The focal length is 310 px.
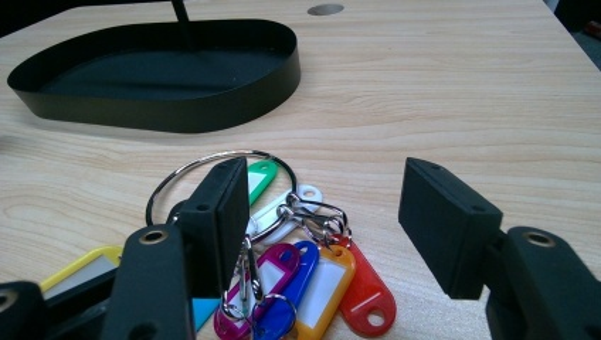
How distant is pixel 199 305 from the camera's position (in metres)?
0.132

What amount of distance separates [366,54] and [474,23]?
5.03 inches

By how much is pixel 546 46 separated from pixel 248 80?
267 mm

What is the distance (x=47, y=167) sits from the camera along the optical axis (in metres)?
0.227

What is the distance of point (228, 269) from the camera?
81 mm

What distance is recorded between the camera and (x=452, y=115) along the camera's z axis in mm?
215

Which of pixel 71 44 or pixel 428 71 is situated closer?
pixel 428 71

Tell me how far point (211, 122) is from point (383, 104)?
0.427 ft

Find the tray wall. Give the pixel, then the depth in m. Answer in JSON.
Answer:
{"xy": [176, 112], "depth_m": 0.224}

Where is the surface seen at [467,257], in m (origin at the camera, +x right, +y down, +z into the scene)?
(0.039, 0.020, 0.071)

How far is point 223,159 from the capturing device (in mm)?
210

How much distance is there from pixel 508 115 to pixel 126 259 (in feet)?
0.771

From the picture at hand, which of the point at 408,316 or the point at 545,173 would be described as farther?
the point at 545,173

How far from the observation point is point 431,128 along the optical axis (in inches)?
8.16

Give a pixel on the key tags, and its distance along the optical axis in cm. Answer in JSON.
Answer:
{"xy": [305, 276], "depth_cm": 12.9}

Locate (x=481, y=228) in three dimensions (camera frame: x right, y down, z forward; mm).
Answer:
(40, 13, 68)

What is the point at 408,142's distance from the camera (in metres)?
0.200

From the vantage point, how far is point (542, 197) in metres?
0.157
